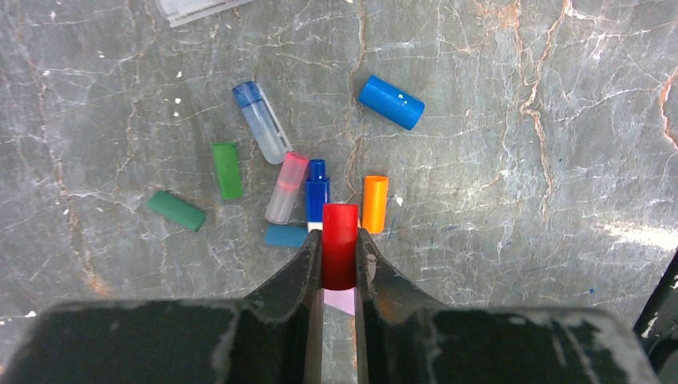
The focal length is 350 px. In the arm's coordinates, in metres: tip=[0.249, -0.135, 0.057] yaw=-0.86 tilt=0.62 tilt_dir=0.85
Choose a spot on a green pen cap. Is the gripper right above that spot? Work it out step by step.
Green pen cap: pixel (225, 152)
Going straight down, the gripper lands at: (348, 203)
Gap right in the image ≈ -0.065 m
Gap up in the image ≈ 0.031 m
Image right, in the arm's axes = (cos(yaw), sin(yaw)) = (cos(-0.86), sin(-0.86)) = (0.652, -0.758)
Image up, in the arm's axes = (-sin(yaw), cos(yaw)) = (0.758, 0.652)
Move = gap right × image right + gap up × image up = -0.065 × (0.652, -0.758) + 0.031 × (0.758, 0.652) = (-0.019, 0.069) m
Goal = tip + move = (0.249, -0.135) + (-0.019, 0.069) = (0.230, -0.066) m
Length of the move = √((-0.019)² + 0.069²) = 0.072 m
Lined up (within 0.02 m)? 0.072 ≥ 0.02, so no
